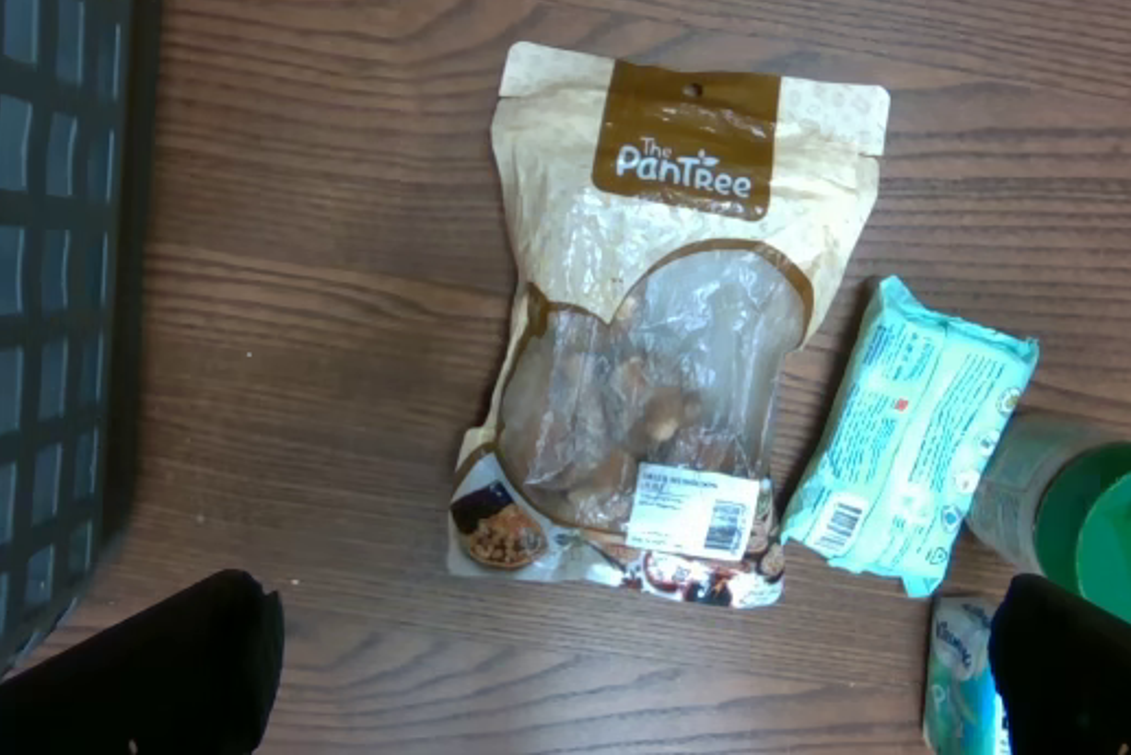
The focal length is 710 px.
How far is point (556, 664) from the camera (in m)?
0.33
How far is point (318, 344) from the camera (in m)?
0.31
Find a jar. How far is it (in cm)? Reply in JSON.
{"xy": [1103, 513], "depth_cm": 24.2}
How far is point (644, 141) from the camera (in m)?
0.28
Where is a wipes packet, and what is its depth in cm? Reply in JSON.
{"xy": [963, 721], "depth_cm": 30.1}
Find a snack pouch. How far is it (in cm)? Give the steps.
Location: (690, 178)
Edge pixels: (630, 587), (695, 74)
Size in the image = √((695 - 630)² + (587 - 74)²) = 517 px
Real size ≈ 21.5 cm
Depth = focal length · real size / size in the image = 710 · 21.5 / 517 = 29.5 cm
